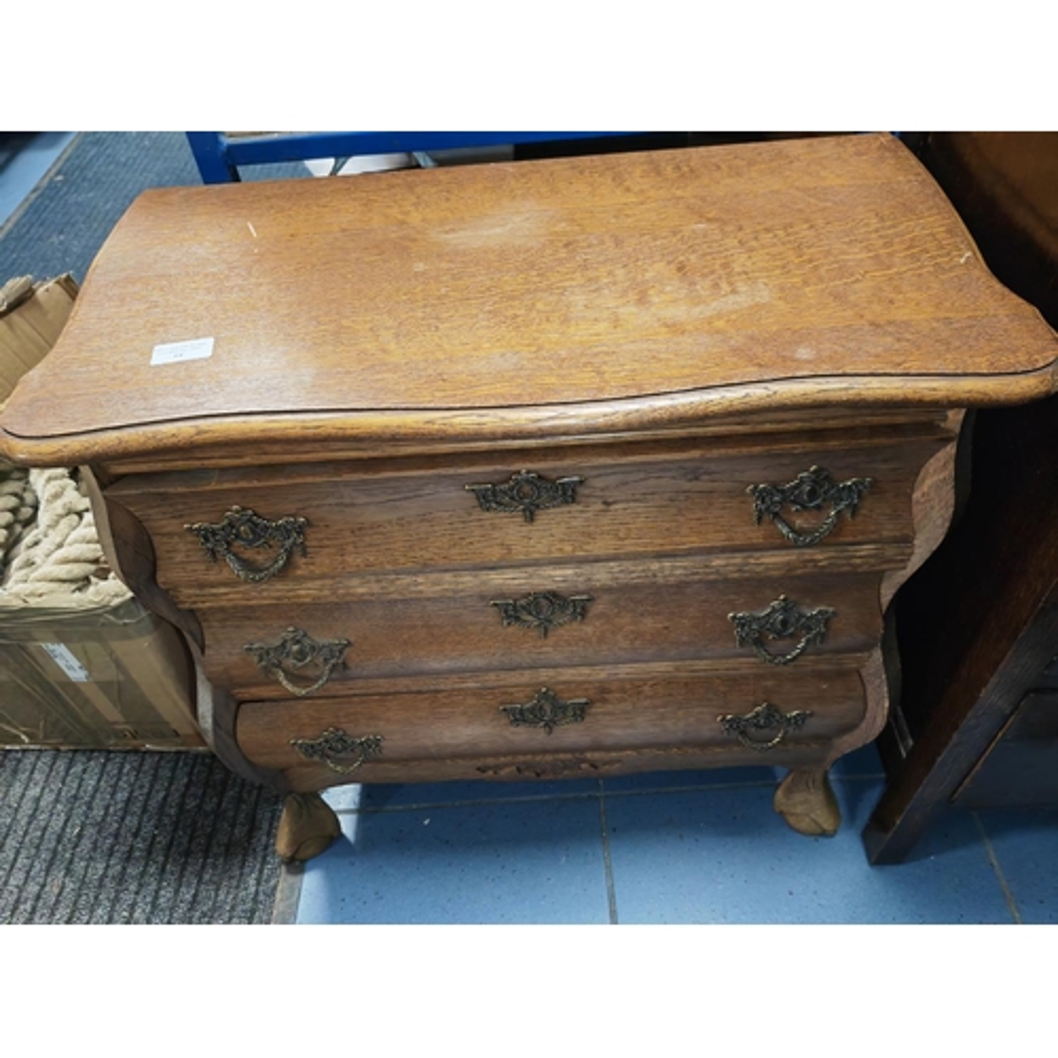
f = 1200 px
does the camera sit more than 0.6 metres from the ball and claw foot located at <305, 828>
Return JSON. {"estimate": true}
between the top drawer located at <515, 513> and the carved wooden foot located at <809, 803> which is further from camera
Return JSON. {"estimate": "carved wooden foot"}
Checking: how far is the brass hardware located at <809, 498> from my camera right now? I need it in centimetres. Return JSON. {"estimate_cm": 99.2}
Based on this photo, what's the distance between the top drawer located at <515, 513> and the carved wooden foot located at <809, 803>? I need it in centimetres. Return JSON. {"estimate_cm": 60.7}
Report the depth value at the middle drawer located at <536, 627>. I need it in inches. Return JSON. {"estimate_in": 43.6}
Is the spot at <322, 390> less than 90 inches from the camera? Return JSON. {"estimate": true}
